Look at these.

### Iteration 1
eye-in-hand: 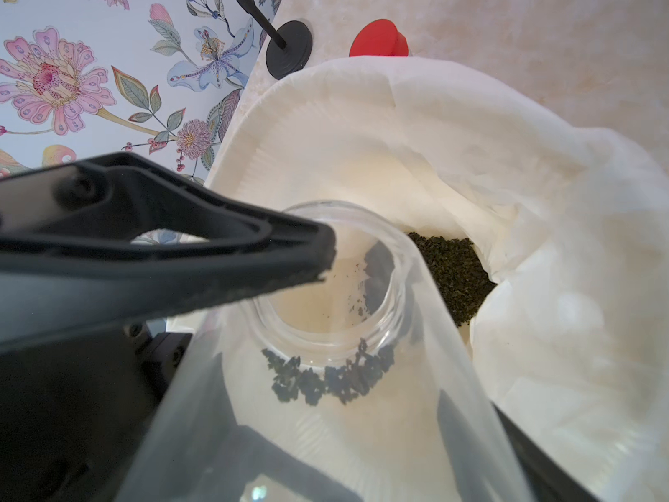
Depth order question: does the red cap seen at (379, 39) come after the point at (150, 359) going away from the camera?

Yes.

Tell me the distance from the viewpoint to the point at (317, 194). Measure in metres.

0.269 meters.


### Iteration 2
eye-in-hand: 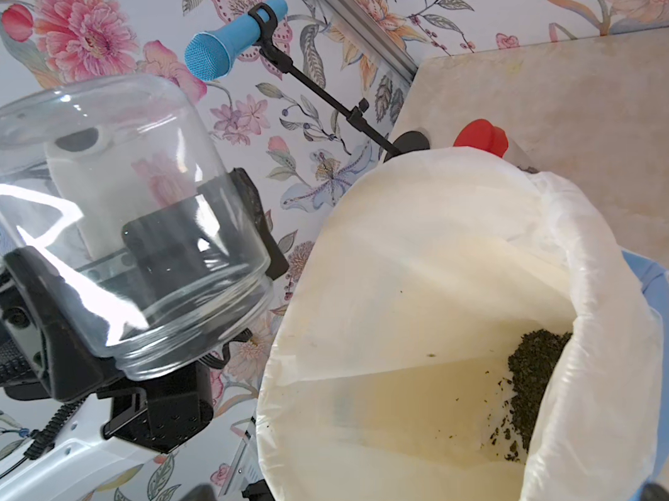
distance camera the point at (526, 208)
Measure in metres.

0.246 meters.

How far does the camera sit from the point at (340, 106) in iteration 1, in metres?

0.186 meters.

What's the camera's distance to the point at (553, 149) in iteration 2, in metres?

0.565 meters.


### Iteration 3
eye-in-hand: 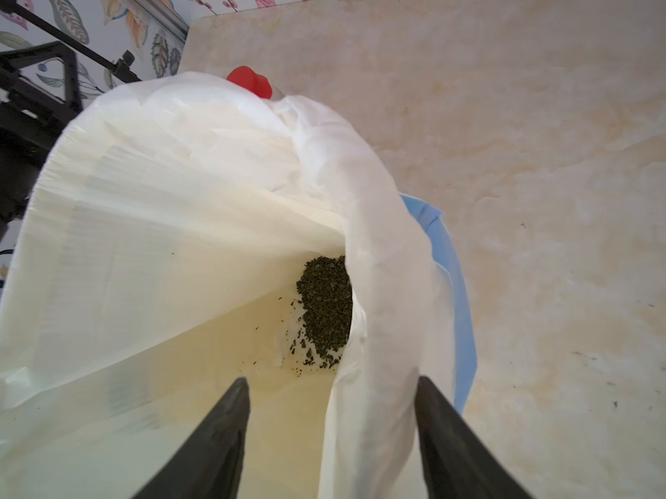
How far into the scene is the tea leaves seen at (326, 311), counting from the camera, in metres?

0.361 meters.

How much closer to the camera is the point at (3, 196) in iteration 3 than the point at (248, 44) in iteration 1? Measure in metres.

0.445 meters.

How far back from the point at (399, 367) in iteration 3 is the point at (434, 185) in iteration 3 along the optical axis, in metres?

0.282 meters.

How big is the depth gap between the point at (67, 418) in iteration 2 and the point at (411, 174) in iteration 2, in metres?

0.053 meters.

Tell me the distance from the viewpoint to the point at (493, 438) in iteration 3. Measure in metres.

0.316 meters.

